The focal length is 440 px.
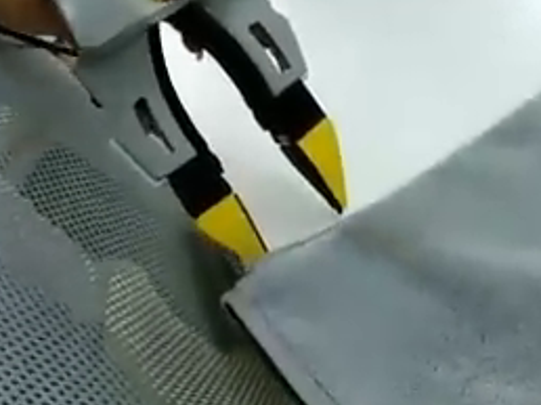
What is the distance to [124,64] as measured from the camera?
0.559ft

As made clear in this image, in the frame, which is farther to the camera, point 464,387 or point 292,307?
point 292,307

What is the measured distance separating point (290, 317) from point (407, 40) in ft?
0.898

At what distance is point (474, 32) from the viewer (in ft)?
1.087

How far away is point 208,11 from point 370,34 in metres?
0.229

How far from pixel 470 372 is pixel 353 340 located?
0.045 m

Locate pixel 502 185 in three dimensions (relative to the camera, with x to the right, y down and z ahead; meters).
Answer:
(0.108, -0.010, 0.188)

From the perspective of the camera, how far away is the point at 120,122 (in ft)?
0.577

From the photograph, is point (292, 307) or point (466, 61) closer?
point (292, 307)

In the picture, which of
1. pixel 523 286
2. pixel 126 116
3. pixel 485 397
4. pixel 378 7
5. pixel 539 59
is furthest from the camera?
pixel 378 7

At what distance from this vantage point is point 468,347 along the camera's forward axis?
142 mm

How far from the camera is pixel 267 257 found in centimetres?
20.2

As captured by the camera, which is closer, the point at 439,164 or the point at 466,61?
the point at 439,164

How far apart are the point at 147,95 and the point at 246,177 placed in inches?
4.33

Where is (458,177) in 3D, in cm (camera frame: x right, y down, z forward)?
(8.9, -1.3, 20.0)

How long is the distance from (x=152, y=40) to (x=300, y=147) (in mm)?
85

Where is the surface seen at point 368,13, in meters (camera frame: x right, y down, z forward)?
(0.086, -0.189, 0.406)

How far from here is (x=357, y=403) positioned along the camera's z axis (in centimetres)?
13.9

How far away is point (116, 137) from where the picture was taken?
0.578 ft

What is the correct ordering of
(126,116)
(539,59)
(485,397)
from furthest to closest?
(539,59) → (126,116) → (485,397)

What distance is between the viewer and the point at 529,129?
20.7 centimetres

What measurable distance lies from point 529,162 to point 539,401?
4.83 inches

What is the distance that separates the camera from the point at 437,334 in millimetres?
150
